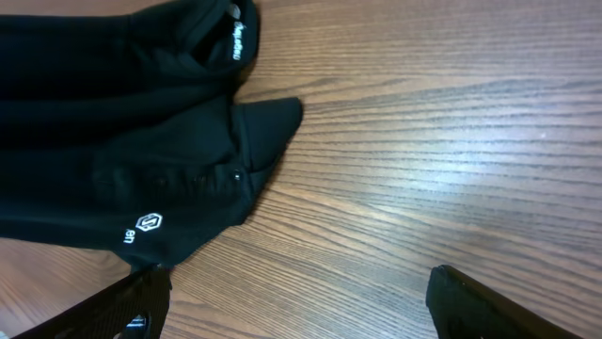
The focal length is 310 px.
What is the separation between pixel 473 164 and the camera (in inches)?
9.81

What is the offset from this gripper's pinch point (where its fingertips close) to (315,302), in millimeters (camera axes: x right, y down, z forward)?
(18, 102, 214)

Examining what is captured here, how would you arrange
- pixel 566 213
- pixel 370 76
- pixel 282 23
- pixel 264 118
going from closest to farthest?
1. pixel 566 213
2. pixel 370 76
3. pixel 264 118
4. pixel 282 23

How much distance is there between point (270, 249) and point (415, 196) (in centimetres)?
16.4

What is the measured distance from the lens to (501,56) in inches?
9.61

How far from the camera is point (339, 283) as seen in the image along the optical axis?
298mm

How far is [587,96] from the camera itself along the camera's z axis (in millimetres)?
217

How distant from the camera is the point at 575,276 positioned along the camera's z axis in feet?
0.703

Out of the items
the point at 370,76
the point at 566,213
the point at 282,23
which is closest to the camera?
the point at 566,213

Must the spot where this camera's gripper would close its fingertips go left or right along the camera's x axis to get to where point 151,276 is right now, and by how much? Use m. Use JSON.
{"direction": "left", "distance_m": 0.041}

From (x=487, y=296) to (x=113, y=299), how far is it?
0.086m

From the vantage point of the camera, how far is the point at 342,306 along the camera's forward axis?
29.5cm

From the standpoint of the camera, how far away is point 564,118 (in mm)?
223

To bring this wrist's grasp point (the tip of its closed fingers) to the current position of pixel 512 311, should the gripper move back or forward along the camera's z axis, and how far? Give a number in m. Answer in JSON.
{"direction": "back", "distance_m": 0.031}

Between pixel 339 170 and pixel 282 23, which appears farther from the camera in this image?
pixel 282 23

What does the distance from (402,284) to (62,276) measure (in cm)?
60.0

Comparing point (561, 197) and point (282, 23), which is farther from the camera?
point (282, 23)

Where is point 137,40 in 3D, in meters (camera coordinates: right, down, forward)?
(-0.169, -0.134, 0.319)

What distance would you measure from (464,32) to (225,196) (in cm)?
28.2

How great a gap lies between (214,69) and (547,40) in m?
0.315

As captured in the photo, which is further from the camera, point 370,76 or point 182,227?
point 182,227

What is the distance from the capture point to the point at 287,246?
328 millimetres

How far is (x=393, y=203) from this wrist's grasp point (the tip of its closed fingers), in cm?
20.3

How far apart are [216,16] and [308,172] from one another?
20.7cm

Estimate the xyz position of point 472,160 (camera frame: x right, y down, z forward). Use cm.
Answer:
(14.4, -0.6, 25.0)

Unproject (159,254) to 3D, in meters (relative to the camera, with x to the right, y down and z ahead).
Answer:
(-0.165, 0.103, 0.360)

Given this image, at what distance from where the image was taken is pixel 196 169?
346mm
